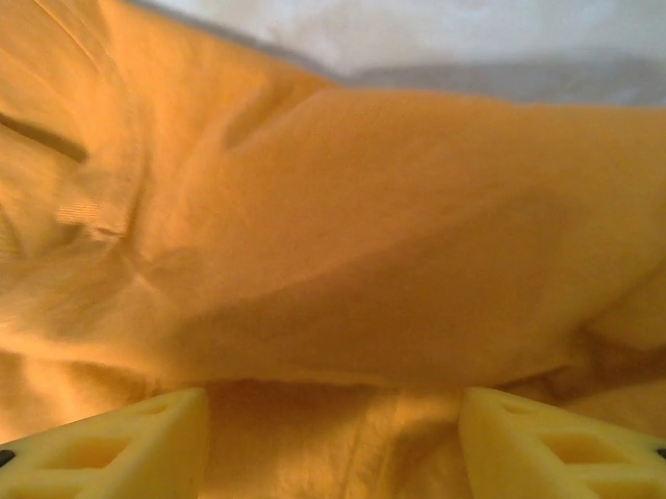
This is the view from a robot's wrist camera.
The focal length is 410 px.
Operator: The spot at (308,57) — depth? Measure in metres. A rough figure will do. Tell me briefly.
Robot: The estimated depth of the spot at (308,57) from the camera is 0.13 metres.
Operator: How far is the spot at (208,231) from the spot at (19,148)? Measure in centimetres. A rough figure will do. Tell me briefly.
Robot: A string stretched from the spot at (208,231) to the spot at (19,148) would measure 7 centimetres.
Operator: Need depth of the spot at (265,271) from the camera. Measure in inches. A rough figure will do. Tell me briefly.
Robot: From where the picture was taken, the spot at (265,271) is about 4 inches away.
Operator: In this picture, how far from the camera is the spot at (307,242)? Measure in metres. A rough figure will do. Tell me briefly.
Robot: Looking through the camera, the spot at (307,242) is about 0.11 metres away.
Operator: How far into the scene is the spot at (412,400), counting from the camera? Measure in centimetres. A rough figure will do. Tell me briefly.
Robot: The range from the camera to the spot at (412,400) is 11 centimetres.
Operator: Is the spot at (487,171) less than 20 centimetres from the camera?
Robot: Yes.
